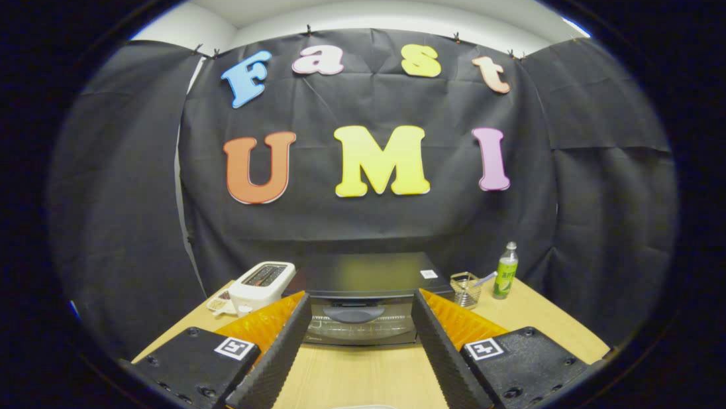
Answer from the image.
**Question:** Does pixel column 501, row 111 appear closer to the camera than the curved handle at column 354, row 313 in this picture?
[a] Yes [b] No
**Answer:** [b] No

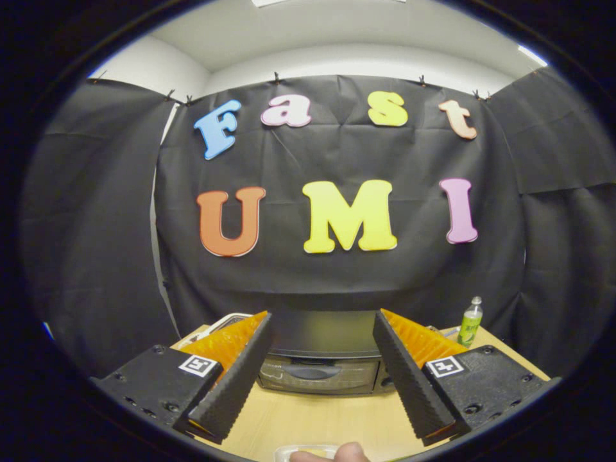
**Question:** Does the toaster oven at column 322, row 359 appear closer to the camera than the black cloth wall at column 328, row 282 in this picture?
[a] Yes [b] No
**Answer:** [a] Yes

